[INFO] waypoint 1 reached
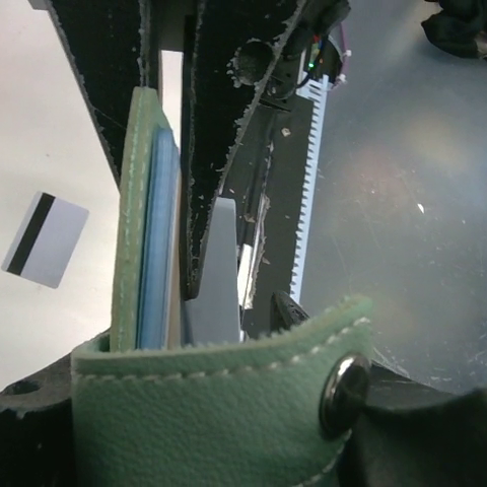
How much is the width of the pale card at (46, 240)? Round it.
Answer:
5 centimetres.
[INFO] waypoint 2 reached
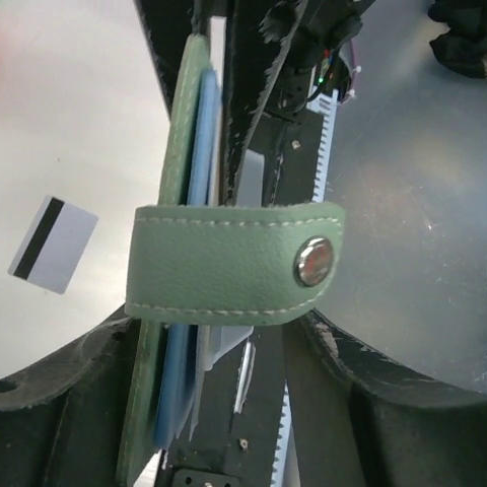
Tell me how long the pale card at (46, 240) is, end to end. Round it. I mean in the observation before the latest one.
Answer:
9 centimetres.
